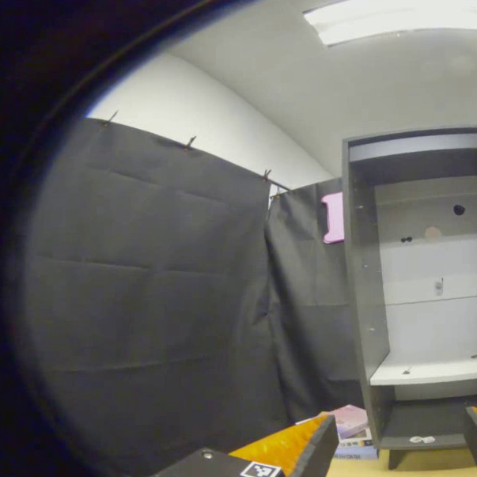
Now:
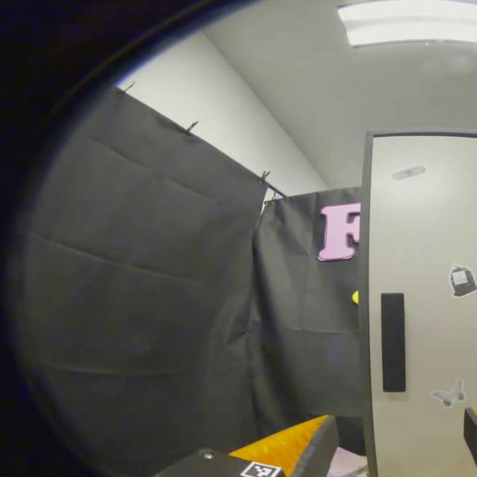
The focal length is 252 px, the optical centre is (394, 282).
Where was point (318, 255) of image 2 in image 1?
[323, 238]
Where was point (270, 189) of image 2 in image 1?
[273, 185]
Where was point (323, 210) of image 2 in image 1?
[324, 198]
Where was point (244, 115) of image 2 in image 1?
[237, 120]
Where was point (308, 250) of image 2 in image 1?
[314, 235]
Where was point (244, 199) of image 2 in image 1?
[251, 198]
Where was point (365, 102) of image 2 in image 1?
[350, 93]
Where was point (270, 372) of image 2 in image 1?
[292, 345]
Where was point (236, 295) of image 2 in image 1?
[256, 282]
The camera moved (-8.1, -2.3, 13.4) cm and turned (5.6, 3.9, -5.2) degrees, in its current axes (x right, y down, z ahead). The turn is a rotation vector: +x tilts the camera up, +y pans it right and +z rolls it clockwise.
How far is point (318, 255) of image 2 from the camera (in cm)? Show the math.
Match in image 1: (323, 238)
Lens distortion: too large to triangulate
Depth ≈ 111.8 cm
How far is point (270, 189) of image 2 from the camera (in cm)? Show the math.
Match in image 1: (273, 185)
Lens distortion: too large to triangulate
Depth ≈ 129.5 cm
